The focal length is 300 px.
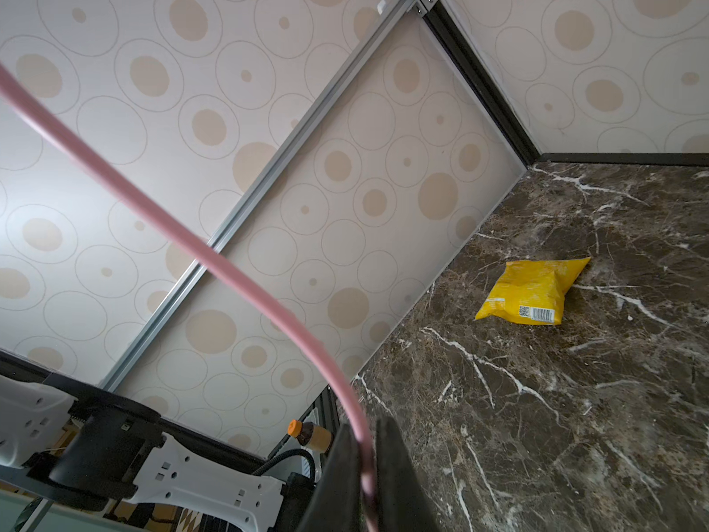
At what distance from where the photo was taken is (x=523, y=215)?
583 mm

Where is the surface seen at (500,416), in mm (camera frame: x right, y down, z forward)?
(203, 194, 402)

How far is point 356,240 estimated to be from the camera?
69.8 cm

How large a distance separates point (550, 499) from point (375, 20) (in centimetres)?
75.1

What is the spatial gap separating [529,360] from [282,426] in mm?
655

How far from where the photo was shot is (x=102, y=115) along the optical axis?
544 mm

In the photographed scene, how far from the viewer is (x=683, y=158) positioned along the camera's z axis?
0.415m

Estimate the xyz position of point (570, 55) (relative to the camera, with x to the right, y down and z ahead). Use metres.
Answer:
(0.341, -0.311, 0.448)

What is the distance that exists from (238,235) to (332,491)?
0.633 metres

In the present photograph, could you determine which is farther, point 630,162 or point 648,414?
point 630,162

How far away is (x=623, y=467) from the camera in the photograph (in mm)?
282

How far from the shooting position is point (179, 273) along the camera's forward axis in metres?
0.643

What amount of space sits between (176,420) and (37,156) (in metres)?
0.575

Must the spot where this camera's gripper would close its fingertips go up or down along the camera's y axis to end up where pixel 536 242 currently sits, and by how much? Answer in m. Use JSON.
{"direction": "up", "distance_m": 0.089}

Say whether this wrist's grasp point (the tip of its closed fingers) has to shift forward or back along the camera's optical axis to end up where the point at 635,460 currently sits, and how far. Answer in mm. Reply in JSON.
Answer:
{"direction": "forward", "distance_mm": 184}

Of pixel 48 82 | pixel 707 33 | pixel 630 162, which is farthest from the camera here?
pixel 48 82

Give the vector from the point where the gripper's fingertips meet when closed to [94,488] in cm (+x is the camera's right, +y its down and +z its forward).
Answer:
(-25.5, 15.2, 21.0)

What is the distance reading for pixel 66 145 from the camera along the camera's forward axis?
0.067 meters

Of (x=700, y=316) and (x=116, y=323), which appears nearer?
(x=700, y=316)

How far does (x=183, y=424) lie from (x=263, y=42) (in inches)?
31.96

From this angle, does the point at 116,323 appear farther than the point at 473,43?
Yes

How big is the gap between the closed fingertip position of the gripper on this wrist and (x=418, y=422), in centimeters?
47.1

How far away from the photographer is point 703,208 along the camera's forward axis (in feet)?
1.136

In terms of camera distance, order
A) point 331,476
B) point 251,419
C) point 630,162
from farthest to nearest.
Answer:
point 251,419 > point 630,162 > point 331,476

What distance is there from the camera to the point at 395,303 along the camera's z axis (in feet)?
2.520

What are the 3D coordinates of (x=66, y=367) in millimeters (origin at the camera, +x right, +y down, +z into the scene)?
(-600, 199, 659)

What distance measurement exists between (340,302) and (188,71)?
1.713 feet
